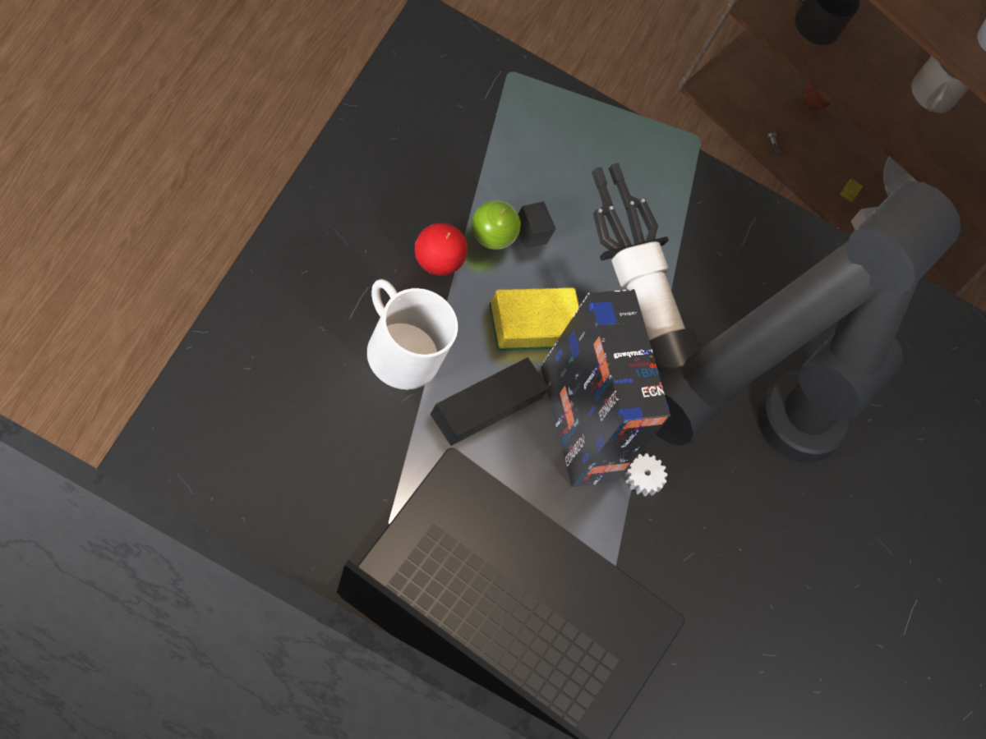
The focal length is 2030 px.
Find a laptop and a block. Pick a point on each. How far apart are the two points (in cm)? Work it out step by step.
Laptop: pixel (512, 601), depth ≈ 231.4 cm
Block: pixel (536, 225), depth ≈ 251.2 cm
Gap across the image ≈ 44.3 cm
Depth gap = 251.2 - 231.4 = 19.8 cm
Distance = sqrt(gap across the image^2 + depth gap^2) = sqrt(44.3^2 + 19.8^2) = 48.5 cm
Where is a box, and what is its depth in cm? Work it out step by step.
Location: (604, 387)
Edge pixels: (582, 302), (626, 470)
Apparent span = sqrt((626 - 582)^2 + (470 - 302)^2) = 174 px
Actual span ≈ 21.0 cm
Distance = focal length * actual span / apparent span = 2030 * 21.0 / 174 = 245.0 cm
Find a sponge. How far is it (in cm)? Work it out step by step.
Location: (531, 317)
Edge pixels: (533, 289), (535, 348)
Apparent span = sqrt((535 - 533)^2 + (348 - 289)^2) = 59 px
Actual span ≈ 7.3 cm
Distance = focal length * actual span / apparent span = 2030 * 7.3 / 59 = 251.2 cm
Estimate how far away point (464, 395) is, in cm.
239.3
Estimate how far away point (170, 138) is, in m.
3.559
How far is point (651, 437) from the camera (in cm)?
231.4
